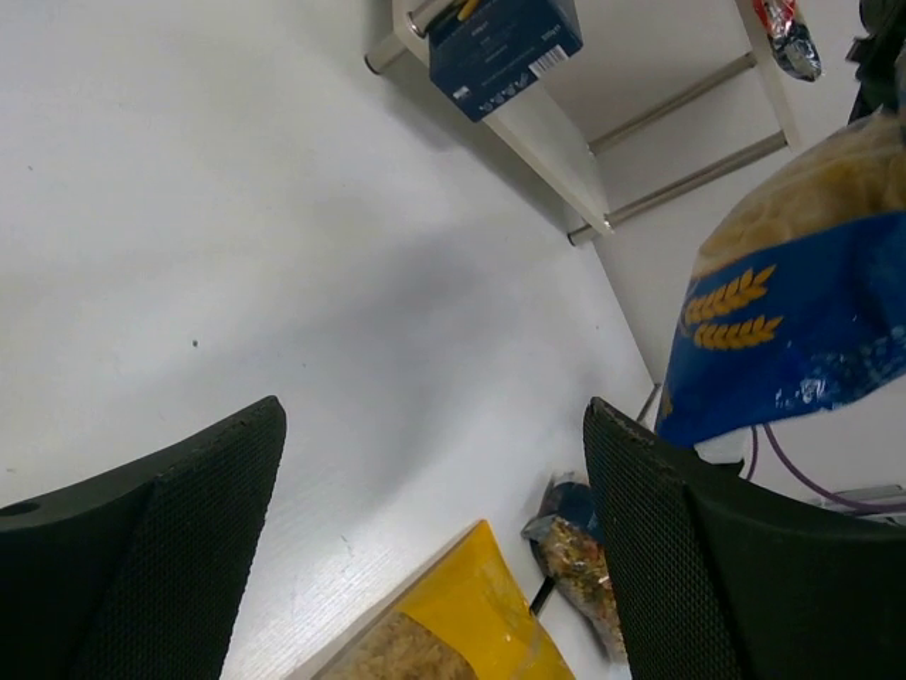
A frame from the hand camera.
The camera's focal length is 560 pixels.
Prompt: How far are the fingers' ends from the bag @ (463, 624)?
Response: My estimate: 28.4cm.

